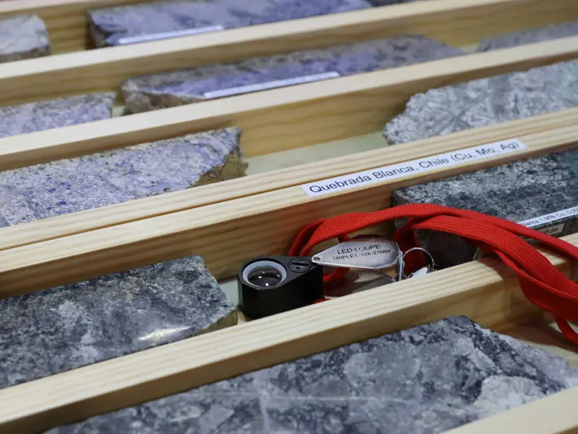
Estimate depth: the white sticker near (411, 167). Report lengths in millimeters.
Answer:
471mm
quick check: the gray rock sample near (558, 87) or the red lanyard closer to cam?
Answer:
The red lanyard
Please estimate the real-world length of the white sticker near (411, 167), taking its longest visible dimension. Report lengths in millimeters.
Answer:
95mm
